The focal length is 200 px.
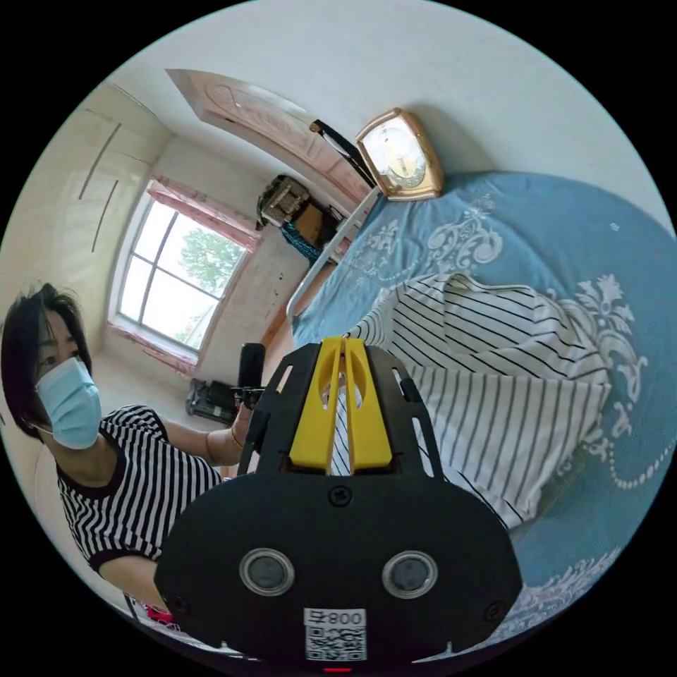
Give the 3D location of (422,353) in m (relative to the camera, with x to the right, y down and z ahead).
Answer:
(0.209, 0.028, 0.487)

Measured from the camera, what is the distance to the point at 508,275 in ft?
1.199

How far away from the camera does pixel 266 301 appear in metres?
3.693

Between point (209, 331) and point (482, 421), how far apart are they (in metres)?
4.506

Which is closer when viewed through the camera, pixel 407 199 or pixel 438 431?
pixel 438 431

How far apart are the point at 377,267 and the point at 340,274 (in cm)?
30.6

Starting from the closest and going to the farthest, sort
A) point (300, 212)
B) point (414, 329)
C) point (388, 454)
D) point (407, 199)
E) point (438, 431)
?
1. point (388, 454)
2. point (438, 431)
3. point (414, 329)
4. point (407, 199)
5. point (300, 212)

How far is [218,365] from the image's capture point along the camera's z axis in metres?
3.958

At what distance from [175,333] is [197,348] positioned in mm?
642

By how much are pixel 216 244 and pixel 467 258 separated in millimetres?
4058

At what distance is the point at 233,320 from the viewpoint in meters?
3.661

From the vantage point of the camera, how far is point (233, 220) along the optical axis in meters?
2.705

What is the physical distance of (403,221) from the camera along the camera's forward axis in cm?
80.4

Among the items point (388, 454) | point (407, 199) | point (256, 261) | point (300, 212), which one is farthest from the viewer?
point (256, 261)

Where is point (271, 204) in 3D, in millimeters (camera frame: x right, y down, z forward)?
(-912, -1808, 2101)

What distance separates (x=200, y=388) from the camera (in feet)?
12.592

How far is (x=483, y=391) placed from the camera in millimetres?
328

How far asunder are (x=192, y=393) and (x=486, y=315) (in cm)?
511.7

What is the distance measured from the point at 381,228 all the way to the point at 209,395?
4.631 m

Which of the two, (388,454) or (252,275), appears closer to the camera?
(388,454)

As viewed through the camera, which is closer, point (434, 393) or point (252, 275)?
point (434, 393)

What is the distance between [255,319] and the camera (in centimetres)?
379.0

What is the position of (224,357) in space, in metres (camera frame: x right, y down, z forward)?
(-2.607, 0.313, 3.926)
